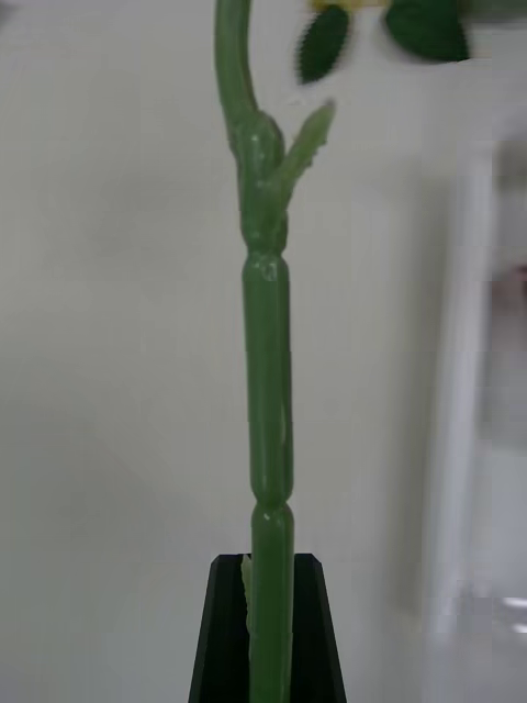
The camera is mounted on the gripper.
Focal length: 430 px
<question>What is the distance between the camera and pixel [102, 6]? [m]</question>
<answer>That's 0.301 meters.</answer>
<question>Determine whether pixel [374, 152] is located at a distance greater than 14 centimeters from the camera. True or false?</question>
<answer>true</answer>
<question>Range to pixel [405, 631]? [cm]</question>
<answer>It's 28.8 centimeters away.</answer>
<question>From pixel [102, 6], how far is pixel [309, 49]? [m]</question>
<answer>It comes to 0.155 meters.</answer>
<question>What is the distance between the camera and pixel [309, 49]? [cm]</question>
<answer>About 26.9 centimeters.</answer>
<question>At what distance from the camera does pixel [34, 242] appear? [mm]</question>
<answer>330 millimeters or so.</answer>
